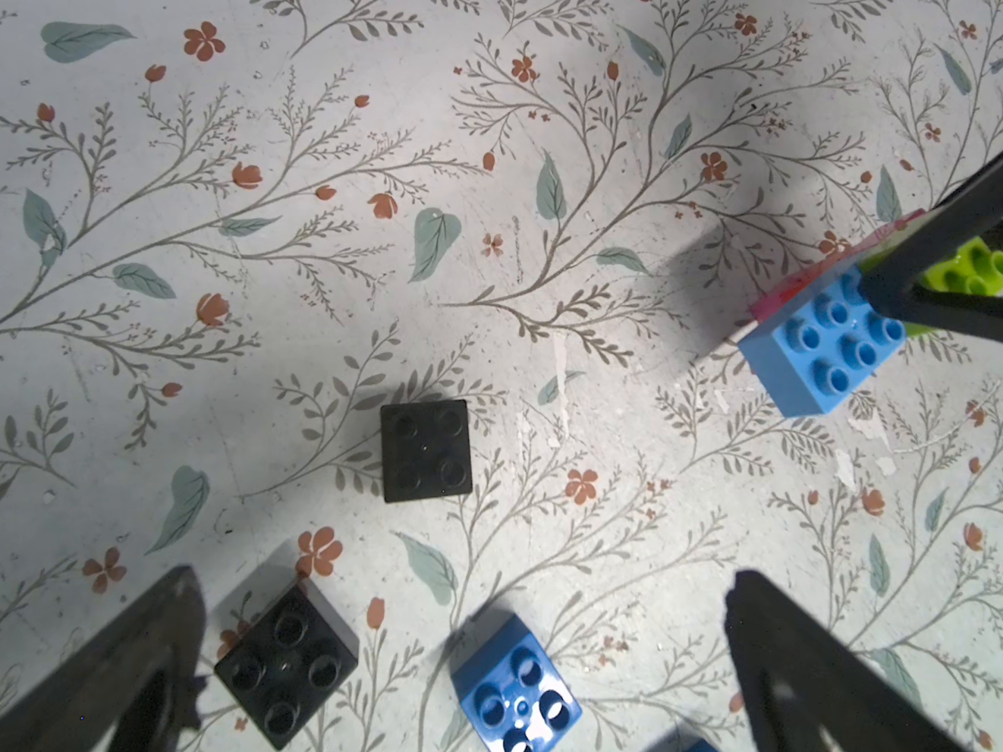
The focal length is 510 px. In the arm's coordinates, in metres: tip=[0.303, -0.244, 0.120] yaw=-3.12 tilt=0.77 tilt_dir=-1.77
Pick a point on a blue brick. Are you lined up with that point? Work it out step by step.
Blue brick: pixel (522, 710)
Going straight down, the gripper lands at: (421, 529)
Error right in the image ≈ 0.033 m
Error up in the image ≈ -0.052 m
Image right, in the arm's axes = (cos(yaw), sin(yaw)) = (cos(-3.12), sin(-3.12)) = (-1.000, -0.022)
Image up, in the arm's axes = (-sin(yaw), cos(yaw)) = (0.022, -1.000)
Move = error right * image right + error up * image up = 0.033 * (-1.000, -0.022) + (-0.052) * (0.022, -1.000) = (-0.034, 0.051) m
New position = tip + move = (0.303, -0.244) + (-0.034, 0.051) = (0.269, -0.193) m
Length of the move = sqrt((-0.034)^2 + 0.051^2) = 0.061 m
Lined up (within 0.02 m)? 0.061 >= 0.02, so no
